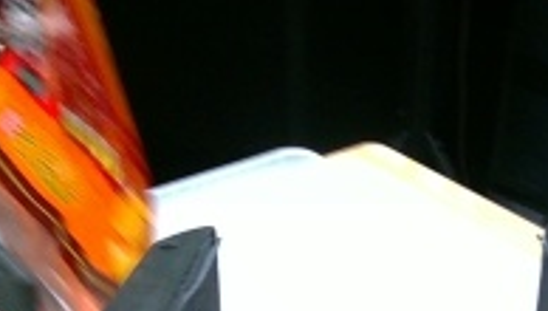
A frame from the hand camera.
**Question:** What's the camera depth reading for pixel (362, 154)?
**Answer:** Roughly 77.6 cm

**Question:** How big is the depth gap between pixel (32, 284) and the bag at (60, 156)?
**Answer:** Roughly 3.3 cm

**Question:** What's the 3D distance pixel (362, 154) to the bag at (60, 156)?
**Answer:** Roughly 61.2 cm

**Question:** How far from the camera would you say pixel (309, 89) is?
**Answer:** Roughly 162.0 cm

